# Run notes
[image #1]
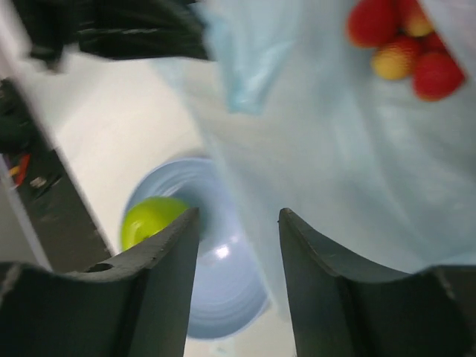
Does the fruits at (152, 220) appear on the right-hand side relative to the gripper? No
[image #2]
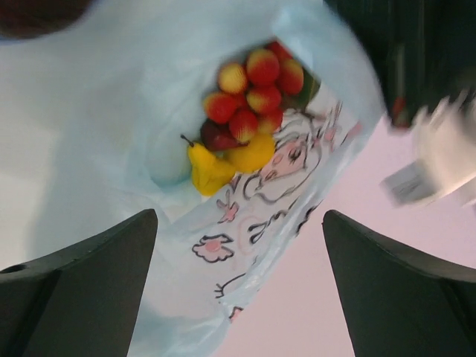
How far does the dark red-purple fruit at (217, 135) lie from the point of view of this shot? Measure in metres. 0.365 m
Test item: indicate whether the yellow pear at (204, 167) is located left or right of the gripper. Left
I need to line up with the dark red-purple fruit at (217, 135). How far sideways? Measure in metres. Left by 0.023 m
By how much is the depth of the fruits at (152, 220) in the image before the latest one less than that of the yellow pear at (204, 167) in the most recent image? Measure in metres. 0.117 m
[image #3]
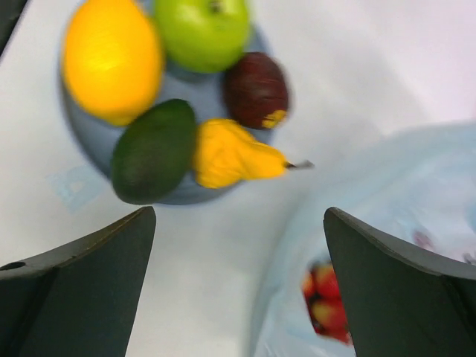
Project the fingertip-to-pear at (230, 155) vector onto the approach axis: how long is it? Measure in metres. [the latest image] 0.078 m
